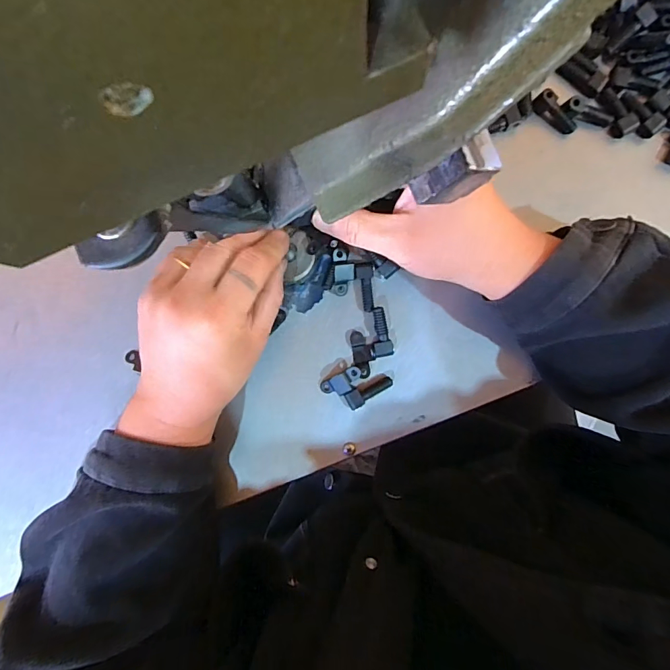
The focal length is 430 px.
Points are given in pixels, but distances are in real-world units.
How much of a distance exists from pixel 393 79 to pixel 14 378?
1.232 ft

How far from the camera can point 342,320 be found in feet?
1.039

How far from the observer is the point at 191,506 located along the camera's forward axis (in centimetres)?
28.2

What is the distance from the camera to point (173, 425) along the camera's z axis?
0.254 m

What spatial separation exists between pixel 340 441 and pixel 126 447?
144 mm

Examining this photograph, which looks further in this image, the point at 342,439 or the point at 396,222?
the point at 342,439

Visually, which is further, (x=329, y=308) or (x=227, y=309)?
(x=329, y=308)

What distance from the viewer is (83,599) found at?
0.250m

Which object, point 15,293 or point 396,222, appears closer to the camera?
point 396,222

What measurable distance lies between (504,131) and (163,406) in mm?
299

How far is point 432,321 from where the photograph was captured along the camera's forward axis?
0.314 meters

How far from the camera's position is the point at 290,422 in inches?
12.63

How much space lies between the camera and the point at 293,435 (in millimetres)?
320

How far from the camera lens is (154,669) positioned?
0.830 feet

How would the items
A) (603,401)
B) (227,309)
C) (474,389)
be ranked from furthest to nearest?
1. (474,389)
2. (603,401)
3. (227,309)

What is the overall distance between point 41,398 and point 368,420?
0.255 metres

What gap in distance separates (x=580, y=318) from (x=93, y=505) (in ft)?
0.973

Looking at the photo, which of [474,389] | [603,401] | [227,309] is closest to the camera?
[227,309]

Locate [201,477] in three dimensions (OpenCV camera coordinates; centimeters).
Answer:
(-8.6, 9.2, 27.5)

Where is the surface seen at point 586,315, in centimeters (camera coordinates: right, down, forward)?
(13.6, -1.0, 23.0)

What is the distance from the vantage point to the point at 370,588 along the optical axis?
282mm

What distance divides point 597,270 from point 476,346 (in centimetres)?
10.0

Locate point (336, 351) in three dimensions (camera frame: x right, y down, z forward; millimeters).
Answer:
(1, 12, 318)
